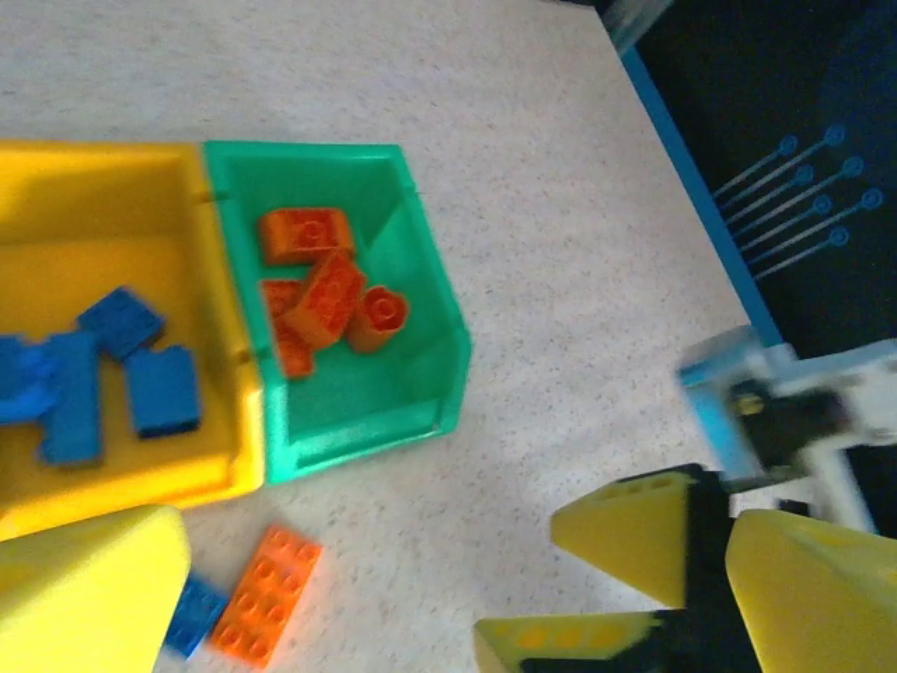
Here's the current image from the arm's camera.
Question: Answer right or left: where is the yellow bin at [98, 218] relative to the orange brick at [297, 234] in the photo?
Answer: left

Question: Quick check: is the orange brick at [297, 234] too wide for fingers that open to 8 centimeters?
Answer: no

Question: If the robot picked up the orange brick at [297, 234], would it need to carry it left or right to reach the blue brick at [119, 318]?
Answer: left

Question: Is the blue brick at [119, 318] too big across to fit between gripper fingers set to 5.7 centimeters?
Answer: no

